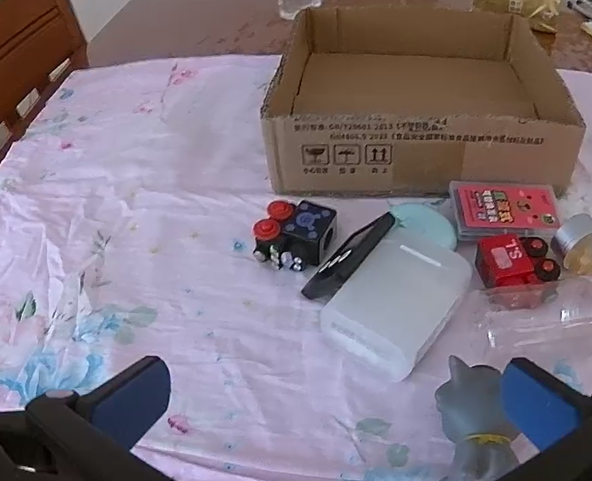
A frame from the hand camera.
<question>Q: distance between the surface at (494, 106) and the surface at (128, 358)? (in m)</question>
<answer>around 0.401 meters</answer>
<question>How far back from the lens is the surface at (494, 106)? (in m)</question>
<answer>around 0.466 meters</answer>
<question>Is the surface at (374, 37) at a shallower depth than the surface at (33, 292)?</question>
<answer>no</answer>
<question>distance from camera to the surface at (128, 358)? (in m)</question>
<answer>around 0.322 meters</answer>
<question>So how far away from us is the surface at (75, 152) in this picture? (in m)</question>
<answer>around 0.489 meters</answer>
